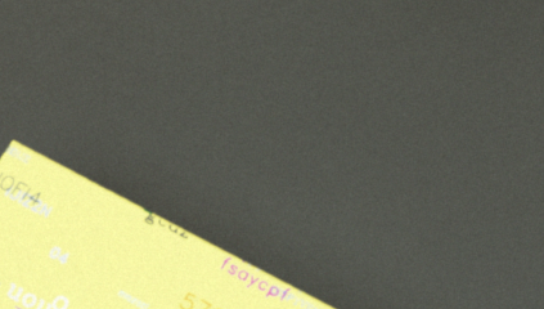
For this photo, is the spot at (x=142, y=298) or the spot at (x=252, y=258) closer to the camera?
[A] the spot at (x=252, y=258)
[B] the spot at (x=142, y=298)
B
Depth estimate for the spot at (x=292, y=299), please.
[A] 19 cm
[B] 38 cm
B
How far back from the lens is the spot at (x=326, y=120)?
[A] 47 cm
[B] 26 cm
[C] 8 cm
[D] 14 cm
A
